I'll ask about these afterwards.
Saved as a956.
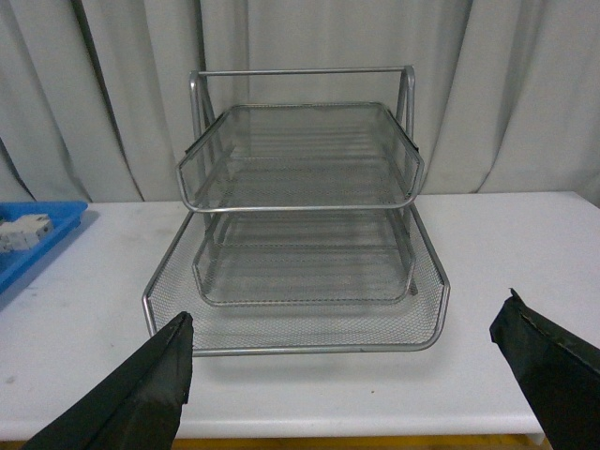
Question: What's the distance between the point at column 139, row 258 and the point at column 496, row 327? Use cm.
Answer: 58.0 cm

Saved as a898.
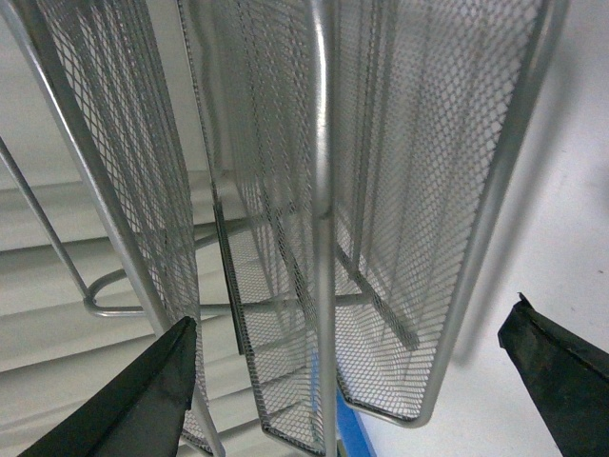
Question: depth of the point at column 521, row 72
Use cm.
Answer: 9.3 cm

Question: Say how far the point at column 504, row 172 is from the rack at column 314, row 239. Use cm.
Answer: 5.8 cm

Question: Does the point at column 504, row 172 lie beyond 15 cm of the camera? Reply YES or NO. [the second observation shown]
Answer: NO

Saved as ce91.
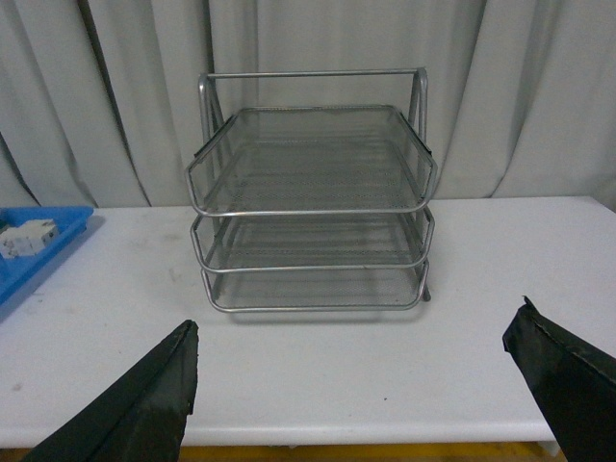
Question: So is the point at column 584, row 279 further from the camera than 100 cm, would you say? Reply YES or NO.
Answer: NO

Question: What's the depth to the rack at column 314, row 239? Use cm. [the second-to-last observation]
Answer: 10.4 cm

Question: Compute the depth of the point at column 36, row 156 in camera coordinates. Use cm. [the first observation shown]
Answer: 68.4 cm

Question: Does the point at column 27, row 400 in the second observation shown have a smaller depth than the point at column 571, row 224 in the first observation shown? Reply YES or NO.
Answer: YES

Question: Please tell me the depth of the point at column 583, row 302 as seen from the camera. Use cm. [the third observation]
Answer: 48.8 cm

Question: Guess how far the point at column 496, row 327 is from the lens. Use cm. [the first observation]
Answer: 10.4 cm

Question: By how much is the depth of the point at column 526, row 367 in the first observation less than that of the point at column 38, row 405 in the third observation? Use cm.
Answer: 30.0 cm

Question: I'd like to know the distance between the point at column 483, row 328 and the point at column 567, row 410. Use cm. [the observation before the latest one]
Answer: 13.2 cm

